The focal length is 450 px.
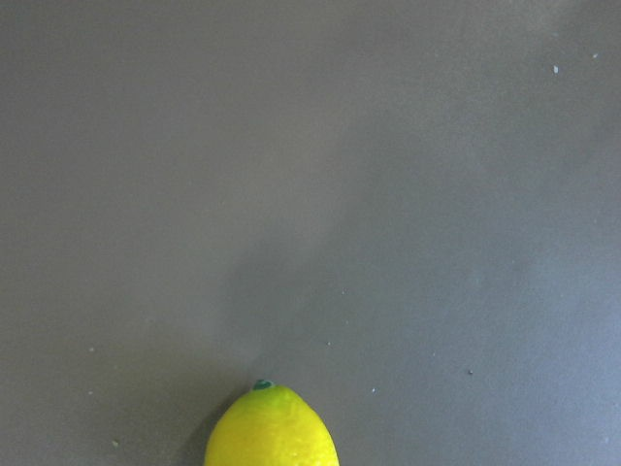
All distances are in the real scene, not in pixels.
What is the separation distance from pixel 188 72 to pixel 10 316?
0.15 m

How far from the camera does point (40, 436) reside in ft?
0.74

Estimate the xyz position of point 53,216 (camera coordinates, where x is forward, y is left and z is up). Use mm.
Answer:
(230, 132, 8)

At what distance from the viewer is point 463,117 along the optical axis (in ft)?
0.78

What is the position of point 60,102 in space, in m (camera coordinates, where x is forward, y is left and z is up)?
(0.232, 0.130, 0.067)

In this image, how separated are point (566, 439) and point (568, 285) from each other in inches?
3.16

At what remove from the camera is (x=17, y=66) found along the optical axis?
23.2 cm

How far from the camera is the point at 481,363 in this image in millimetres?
235

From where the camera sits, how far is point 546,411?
0.23 m

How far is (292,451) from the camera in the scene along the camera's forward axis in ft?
0.59

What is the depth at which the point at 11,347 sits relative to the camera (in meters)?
0.23

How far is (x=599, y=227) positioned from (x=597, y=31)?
0.11m

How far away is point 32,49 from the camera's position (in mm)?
232

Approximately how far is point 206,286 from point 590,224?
0.675 feet

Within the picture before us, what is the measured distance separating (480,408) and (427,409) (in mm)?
28

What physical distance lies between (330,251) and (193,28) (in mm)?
138

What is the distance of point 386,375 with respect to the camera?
233 mm

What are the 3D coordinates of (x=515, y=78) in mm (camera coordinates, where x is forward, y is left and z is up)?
(241, -109, 82)
